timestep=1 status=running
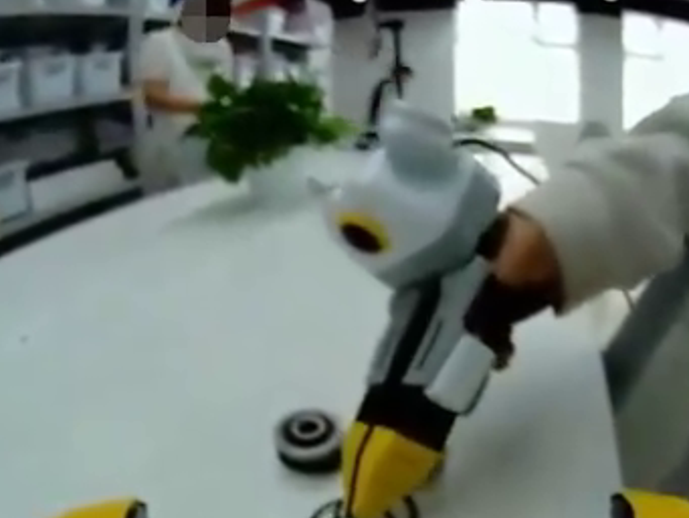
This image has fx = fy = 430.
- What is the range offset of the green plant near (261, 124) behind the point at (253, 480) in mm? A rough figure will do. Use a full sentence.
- The depth gap between the point at (253, 480) and the farther green plant near (261, 124) is 623 millimeters.
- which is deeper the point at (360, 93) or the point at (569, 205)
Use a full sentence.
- Depth comparison of the point at (360, 93) and the point at (569, 205): the farther is the point at (360, 93).
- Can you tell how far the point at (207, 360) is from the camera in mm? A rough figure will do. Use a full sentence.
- The distance between the lens and the point at (207, 360) is 347 millimeters.
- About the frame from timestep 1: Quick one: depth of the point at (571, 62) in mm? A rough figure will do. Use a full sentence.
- The range from the camera to the point at (571, 62) is 4303 millimeters.
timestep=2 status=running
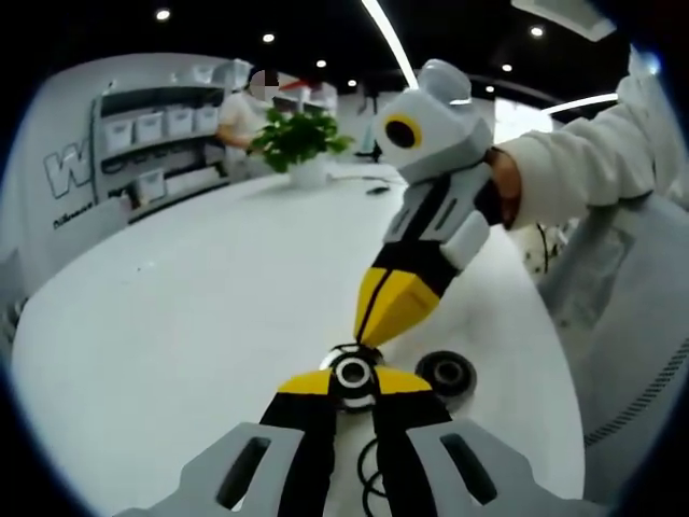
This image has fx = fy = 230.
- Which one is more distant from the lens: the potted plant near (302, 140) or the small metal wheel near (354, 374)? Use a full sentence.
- Ranking the potted plant near (302, 140) and the small metal wheel near (354, 374) by depth, the farther comes out as the potted plant.
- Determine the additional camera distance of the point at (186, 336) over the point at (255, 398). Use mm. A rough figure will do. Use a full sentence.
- The front-to-back separation from the point at (255, 398) back to the point at (186, 336) is 42 millimeters.
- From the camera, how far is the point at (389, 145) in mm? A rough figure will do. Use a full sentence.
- In camera coordinates, the point at (389, 145) has a depth of 147 millimeters.
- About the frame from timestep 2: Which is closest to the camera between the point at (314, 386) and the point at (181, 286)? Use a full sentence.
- Weighing the point at (314, 386) against the point at (181, 286) for camera distance, the nearer is the point at (314, 386).
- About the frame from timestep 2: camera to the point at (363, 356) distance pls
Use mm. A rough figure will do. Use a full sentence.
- Relative to the camera, the point at (363, 356) sits at a depth of 131 millimeters.
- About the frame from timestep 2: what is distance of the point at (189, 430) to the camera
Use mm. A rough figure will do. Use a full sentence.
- The z-distance from the camera to the point at (189, 430) is 91 millimeters.
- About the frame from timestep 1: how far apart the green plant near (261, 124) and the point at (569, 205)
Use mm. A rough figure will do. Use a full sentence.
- Measured point to point, the green plant near (261, 124) and the point at (569, 205) are 737 millimeters apart.
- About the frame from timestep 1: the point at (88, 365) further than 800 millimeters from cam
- No.
